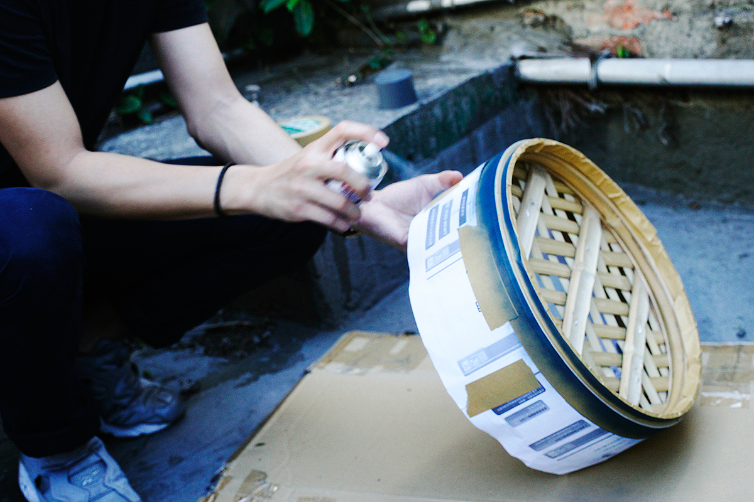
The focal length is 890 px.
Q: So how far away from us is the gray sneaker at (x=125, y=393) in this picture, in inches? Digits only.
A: 58.3
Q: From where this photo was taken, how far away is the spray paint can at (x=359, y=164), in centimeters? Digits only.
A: 104.7
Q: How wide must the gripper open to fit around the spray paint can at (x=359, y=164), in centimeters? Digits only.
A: 6.3
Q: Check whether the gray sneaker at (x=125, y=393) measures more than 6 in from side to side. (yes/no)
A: no
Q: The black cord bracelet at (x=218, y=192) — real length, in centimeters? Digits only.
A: 6.4
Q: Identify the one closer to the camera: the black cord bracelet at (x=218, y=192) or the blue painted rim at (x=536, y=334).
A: blue painted rim
